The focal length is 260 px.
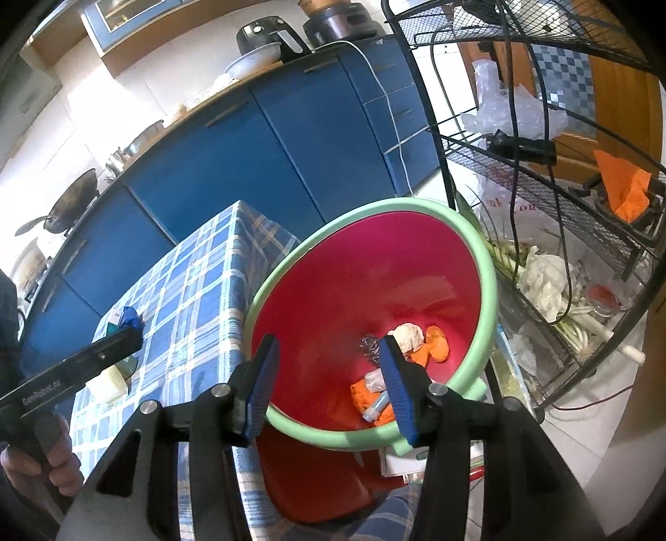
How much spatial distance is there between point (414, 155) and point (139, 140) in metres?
1.198

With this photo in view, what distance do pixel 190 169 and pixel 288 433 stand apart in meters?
0.739

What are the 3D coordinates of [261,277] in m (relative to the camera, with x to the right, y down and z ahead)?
(-0.099, 0.003, 0.354)

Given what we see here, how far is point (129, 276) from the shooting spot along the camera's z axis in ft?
2.050

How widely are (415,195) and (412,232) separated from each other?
1.023m

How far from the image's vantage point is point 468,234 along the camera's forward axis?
18.0cm

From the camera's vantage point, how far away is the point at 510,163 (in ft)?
0.716

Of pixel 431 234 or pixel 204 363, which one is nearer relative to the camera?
pixel 204 363

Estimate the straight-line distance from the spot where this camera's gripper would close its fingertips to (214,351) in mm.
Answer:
130

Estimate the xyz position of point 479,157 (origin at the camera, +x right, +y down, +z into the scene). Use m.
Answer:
(0.243, -0.192, 0.332)

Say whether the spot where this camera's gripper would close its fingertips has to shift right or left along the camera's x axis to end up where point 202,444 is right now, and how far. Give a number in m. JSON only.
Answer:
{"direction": "left", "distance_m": 0.035}

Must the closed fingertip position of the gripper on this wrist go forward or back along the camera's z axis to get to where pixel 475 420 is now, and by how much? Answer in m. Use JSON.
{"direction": "back", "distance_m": 0.067}

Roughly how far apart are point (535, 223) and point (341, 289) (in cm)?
34.7

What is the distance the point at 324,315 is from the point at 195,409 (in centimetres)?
29.5

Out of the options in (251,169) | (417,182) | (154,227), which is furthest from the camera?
(417,182)

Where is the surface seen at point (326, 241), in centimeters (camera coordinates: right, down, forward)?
(-0.4, -4.2, 31.2)

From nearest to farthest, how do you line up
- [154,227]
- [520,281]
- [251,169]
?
[520,281] < [154,227] < [251,169]

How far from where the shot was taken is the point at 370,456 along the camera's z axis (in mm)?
314

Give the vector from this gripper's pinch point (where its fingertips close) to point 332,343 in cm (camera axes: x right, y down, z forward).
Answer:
(0.2, 6.6, 24.5)

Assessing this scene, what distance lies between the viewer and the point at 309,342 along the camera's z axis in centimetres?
33.9

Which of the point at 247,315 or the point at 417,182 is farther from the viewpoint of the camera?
the point at 417,182

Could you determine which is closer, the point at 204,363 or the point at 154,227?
the point at 204,363

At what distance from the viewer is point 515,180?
0.165 metres

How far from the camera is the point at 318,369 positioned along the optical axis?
1.112 ft

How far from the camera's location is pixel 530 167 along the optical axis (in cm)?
26.7

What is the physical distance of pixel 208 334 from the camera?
0.222m

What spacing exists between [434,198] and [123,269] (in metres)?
1.290
